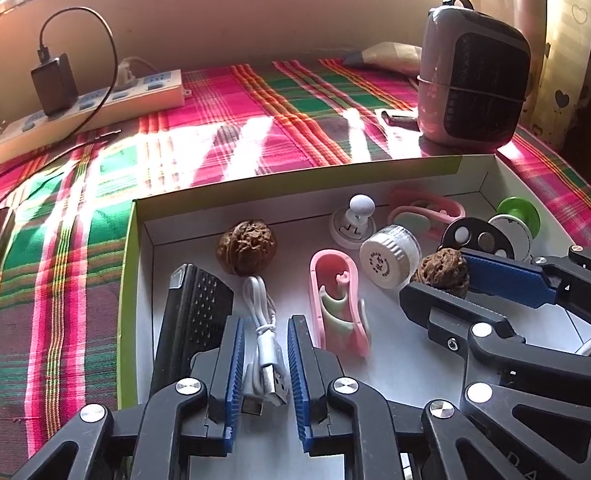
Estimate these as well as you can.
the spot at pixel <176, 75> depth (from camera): 0.314 m
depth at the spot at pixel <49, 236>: 0.170 m
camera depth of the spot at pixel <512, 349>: 0.077 m
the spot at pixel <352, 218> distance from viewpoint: 0.159 m
